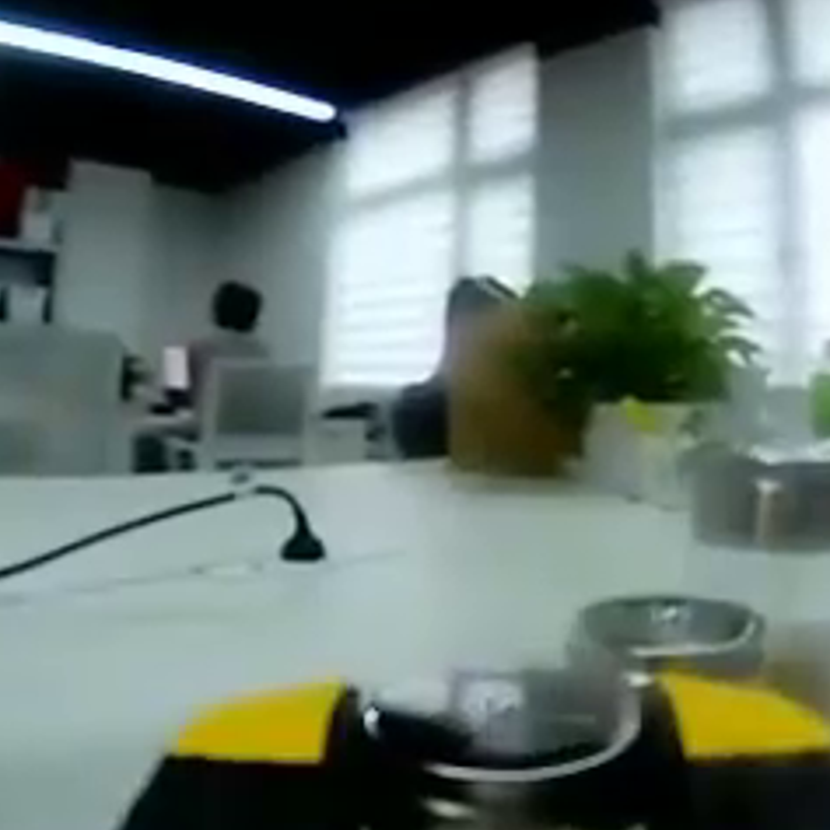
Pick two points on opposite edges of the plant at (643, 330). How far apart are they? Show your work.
Physical span ≈ 34.1 cm
Edge pixels: (528, 347), (750, 316)
Apparent span = √((750 - 528)² + (347 - 316)²) = 224 px
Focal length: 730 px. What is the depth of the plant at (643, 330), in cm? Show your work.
Distance from the camera = focal length · physical span / apparent span = 730 · 34.1 / 224 = 111.1 cm
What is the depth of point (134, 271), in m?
4.81
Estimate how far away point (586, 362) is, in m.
1.06
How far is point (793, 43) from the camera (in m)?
2.55
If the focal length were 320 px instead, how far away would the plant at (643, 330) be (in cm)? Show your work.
Distance from the camera = focal length · physical span / apparent span = 320 · 34.1 / 224 = 48.7 cm
